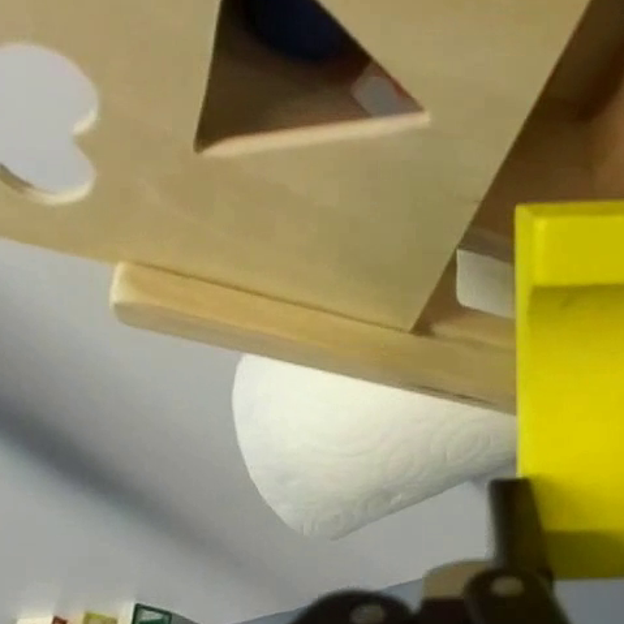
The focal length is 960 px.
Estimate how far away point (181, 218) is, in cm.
20.8
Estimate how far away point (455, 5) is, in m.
0.17
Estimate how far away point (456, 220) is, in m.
0.21
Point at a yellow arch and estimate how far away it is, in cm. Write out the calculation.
Location: (609, 395)
Endpoints: (604, 577), (623, 202)
Apparent size = √((623 − 604)² + (577 − 202)²) = 375 px
True size ≈ 6.3 cm
Depth = focal length × true size ÷ apparent size = 960 × 6.3 ÷ 375 = 16.1 cm
